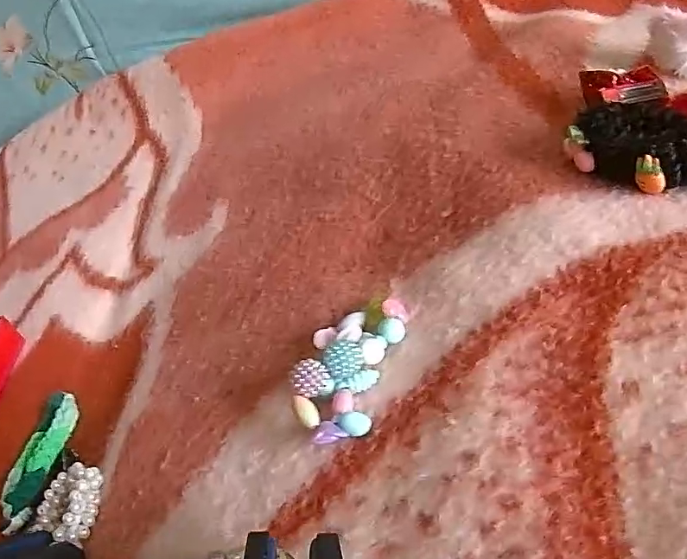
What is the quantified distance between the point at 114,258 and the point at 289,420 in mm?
259

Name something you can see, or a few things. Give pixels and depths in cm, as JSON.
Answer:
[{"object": "black scrunchie", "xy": [638, 148], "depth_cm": 19.8}]

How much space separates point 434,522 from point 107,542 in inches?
5.25

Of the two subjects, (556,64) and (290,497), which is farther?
(556,64)

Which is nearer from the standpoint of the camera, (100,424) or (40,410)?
(100,424)

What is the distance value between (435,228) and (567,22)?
0.236 metres

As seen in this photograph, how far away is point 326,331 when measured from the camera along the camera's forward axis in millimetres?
206

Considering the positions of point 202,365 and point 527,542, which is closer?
point 527,542

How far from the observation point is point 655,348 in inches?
6.01

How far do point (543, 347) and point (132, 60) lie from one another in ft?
1.676

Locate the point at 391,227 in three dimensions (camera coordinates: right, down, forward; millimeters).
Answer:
(23, -26, 256)

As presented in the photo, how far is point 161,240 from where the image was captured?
374mm

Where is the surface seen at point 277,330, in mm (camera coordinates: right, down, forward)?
(-29, 22, 233)

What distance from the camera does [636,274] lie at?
6.86 inches

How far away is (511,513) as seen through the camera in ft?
0.428

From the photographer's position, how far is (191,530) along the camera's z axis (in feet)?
0.547

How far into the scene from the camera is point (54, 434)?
250 mm

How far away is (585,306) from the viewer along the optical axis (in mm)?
174
